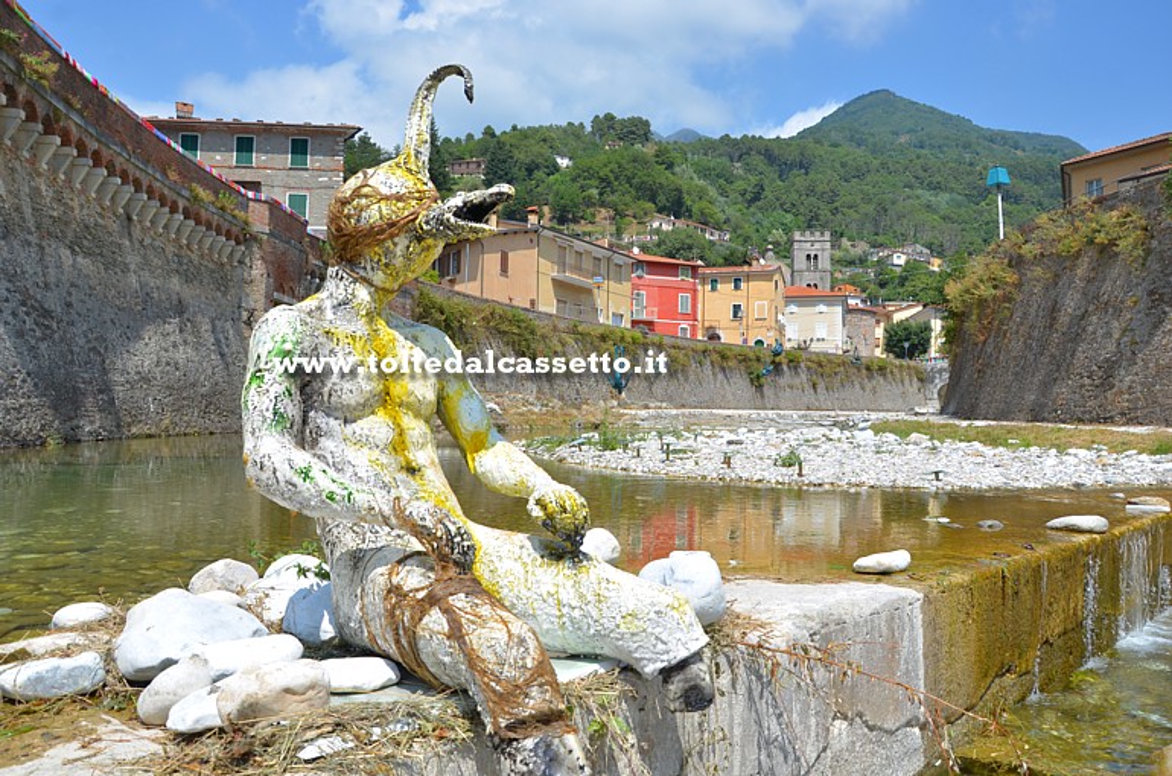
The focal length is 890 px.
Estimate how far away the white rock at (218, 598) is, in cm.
367.4
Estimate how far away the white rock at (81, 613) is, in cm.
381.4
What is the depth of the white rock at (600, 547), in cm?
437.5
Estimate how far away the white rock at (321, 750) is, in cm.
205.9
